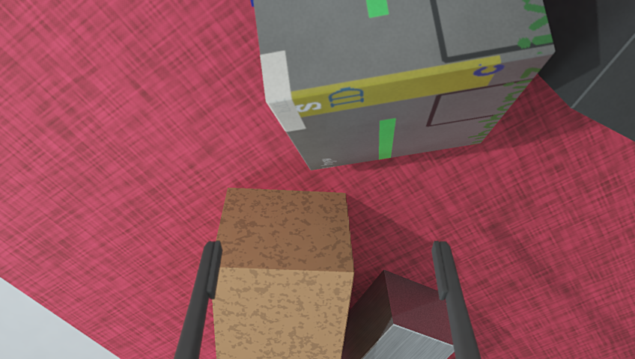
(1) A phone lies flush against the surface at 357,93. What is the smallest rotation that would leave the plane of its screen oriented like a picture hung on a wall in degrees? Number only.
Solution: 45
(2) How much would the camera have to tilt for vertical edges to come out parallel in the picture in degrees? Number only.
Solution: 56
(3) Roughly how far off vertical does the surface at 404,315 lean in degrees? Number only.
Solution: 0
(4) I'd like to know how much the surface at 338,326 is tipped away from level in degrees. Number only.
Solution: 0
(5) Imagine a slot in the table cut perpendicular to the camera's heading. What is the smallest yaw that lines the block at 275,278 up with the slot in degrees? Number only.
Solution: 86
